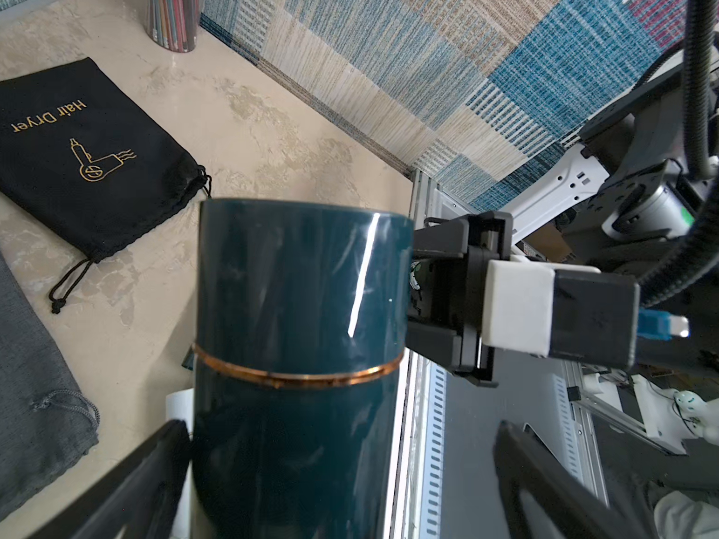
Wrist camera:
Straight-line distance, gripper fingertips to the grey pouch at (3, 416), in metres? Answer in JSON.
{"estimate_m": 0.375}
